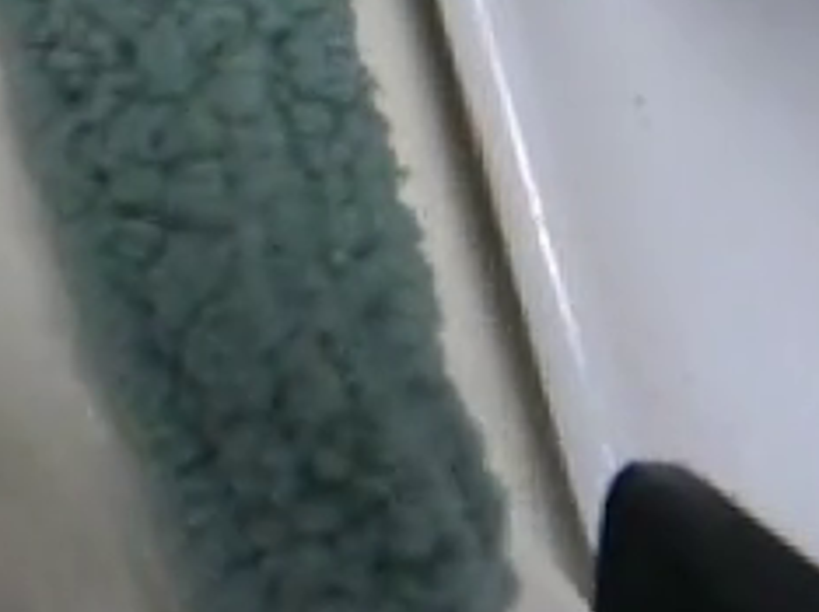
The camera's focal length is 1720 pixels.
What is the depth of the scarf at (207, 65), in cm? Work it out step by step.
True size ≈ 3.3 cm
Edges: (9, 113), (360, 29)
Apparent size = √((360 − 9)² + (113 − 29)²) = 361 px
Depth = focal length × true size / apparent size = 1720 × 3.3 / 361 = 15.7 cm
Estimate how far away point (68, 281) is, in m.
0.164
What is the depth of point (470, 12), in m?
0.169
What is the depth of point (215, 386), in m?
0.151
